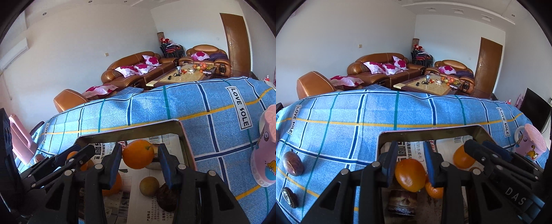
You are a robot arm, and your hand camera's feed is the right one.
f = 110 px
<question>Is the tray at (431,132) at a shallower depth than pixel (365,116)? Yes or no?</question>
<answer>yes</answer>
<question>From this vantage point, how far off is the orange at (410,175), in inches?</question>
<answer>Roughly 3.9 in from the viewpoint.</answer>
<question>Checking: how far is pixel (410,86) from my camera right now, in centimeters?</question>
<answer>Somewhere near 136.5 cm.</answer>
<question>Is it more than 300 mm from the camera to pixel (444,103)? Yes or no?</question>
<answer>no</answer>
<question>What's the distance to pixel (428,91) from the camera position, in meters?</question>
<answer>About 1.280 m from the camera.</answer>
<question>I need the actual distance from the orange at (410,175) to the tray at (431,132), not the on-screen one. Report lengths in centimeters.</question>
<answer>Looks like 8.9 cm.</answer>
